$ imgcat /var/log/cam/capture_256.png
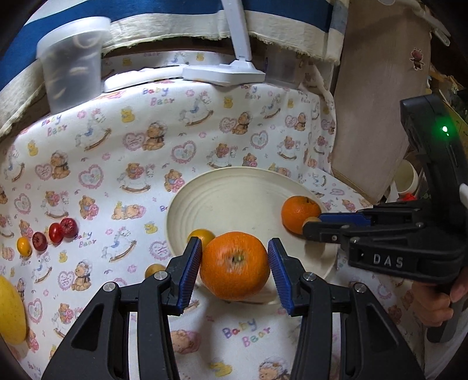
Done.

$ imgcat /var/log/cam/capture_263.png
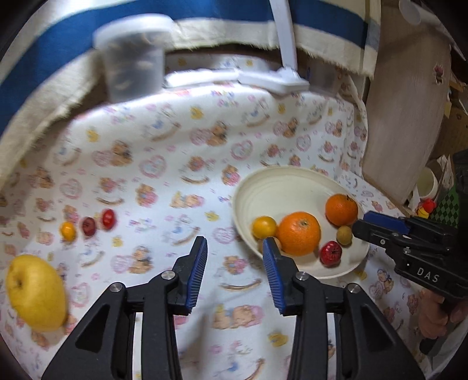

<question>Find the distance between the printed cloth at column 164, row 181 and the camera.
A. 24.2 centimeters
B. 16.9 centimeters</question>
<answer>A</answer>
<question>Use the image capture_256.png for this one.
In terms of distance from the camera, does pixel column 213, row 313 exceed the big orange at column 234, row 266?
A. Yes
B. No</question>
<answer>A</answer>
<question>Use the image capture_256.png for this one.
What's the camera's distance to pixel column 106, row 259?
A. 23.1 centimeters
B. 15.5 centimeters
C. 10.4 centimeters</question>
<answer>B</answer>
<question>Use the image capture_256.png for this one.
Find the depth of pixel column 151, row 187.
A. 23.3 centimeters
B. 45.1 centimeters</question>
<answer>A</answer>
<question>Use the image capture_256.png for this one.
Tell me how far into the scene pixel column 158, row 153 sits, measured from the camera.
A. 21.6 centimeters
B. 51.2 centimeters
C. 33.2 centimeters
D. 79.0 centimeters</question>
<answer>A</answer>
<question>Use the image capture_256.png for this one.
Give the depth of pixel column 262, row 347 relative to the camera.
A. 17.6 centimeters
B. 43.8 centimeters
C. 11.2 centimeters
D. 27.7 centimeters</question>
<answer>C</answer>
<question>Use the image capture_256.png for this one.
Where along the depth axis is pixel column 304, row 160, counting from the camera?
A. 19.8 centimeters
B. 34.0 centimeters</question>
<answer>B</answer>
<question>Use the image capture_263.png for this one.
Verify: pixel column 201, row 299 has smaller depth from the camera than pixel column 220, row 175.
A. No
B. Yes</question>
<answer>B</answer>
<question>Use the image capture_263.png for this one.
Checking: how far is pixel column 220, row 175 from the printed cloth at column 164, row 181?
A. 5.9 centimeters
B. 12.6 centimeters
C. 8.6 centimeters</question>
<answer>C</answer>
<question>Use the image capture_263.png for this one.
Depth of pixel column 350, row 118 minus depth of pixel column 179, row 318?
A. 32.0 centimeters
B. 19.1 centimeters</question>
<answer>B</answer>
